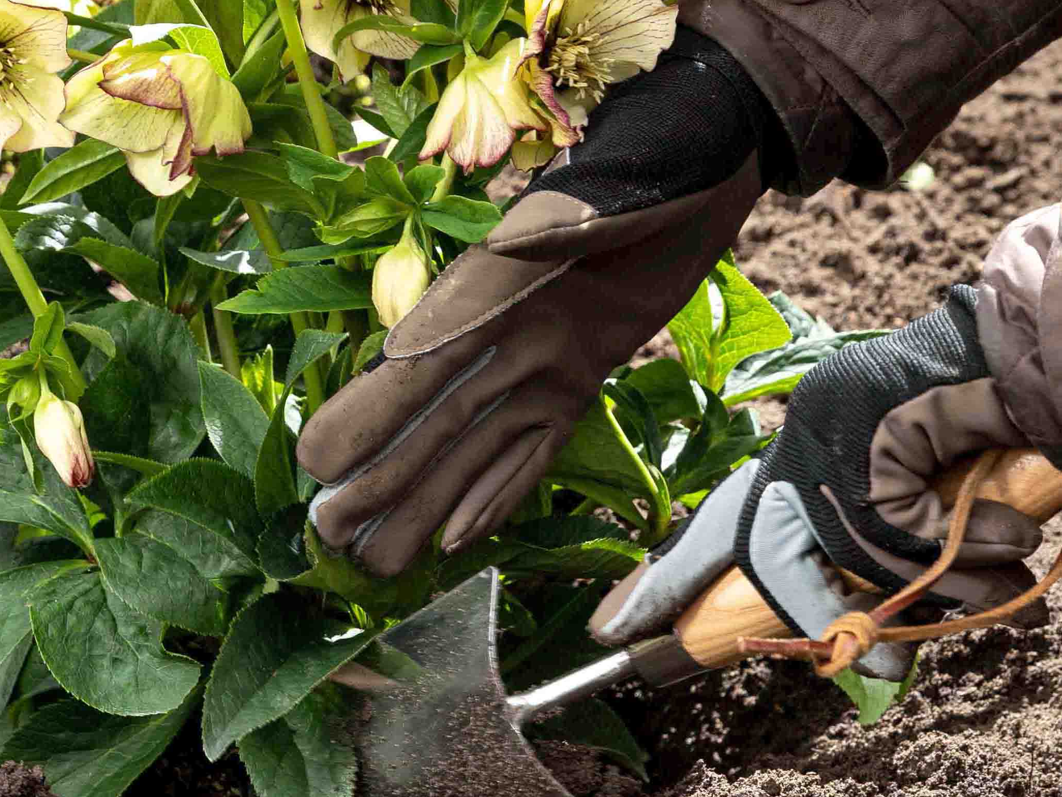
Q1. distance the hellebore plant located at (239, 130) and the metal trowel blade located at (438, 755)
A1. Approximately 225 mm

Q2. Give the depth of the metal trowel blade relative to the camera.
A2. Approximately 860 mm

